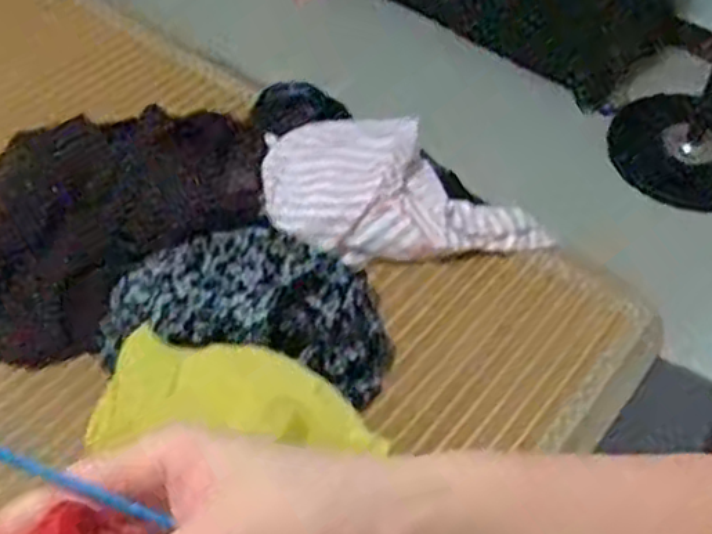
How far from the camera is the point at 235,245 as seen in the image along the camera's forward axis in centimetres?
100.9

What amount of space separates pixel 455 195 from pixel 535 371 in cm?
25.9

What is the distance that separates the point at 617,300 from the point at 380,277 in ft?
0.94

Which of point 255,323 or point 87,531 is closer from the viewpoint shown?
point 87,531

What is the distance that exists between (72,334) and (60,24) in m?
0.66

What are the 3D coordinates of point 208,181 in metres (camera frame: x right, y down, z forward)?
(-0.183, -0.105, 1.089)

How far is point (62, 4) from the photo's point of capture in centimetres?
143.4

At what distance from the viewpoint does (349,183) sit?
42.08 inches

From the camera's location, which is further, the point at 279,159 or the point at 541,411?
the point at 279,159

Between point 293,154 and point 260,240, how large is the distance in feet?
0.51

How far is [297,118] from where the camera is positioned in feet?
4.03

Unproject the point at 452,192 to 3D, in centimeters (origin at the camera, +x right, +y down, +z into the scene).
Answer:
(12.4, -9.5, 112.9)

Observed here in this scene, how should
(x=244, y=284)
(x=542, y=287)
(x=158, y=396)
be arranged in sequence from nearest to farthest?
(x=158, y=396) < (x=244, y=284) < (x=542, y=287)

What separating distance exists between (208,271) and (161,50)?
1.645ft

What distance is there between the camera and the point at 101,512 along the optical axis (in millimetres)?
285

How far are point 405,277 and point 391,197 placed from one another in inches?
3.89

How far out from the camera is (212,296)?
935mm

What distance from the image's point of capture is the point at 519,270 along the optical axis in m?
1.08

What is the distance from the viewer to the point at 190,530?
0.27m

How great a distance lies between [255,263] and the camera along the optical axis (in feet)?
3.23

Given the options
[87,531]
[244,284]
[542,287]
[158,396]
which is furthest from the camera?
[542,287]

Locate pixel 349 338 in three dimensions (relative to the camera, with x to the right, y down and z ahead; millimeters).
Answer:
(-8, 78, 967)

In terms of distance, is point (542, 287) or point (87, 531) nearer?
point (87, 531)
